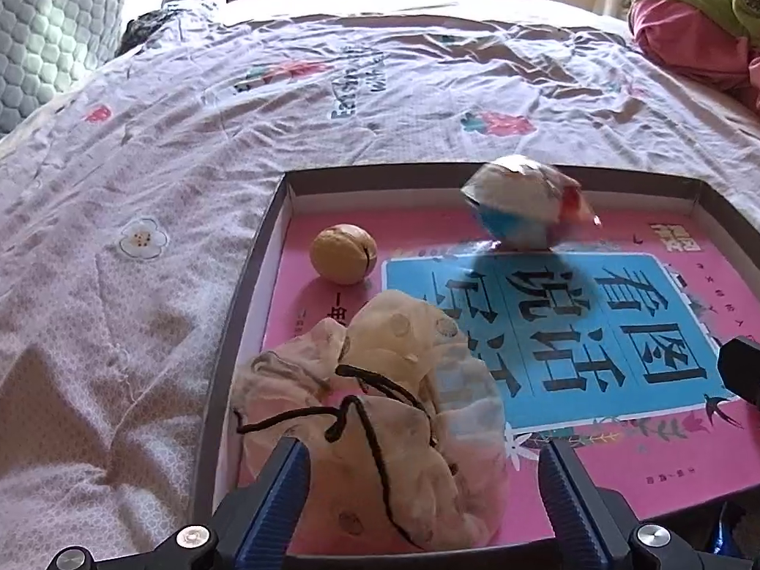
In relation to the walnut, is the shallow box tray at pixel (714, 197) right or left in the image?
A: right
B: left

A: right

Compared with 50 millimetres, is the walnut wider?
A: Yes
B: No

B: No

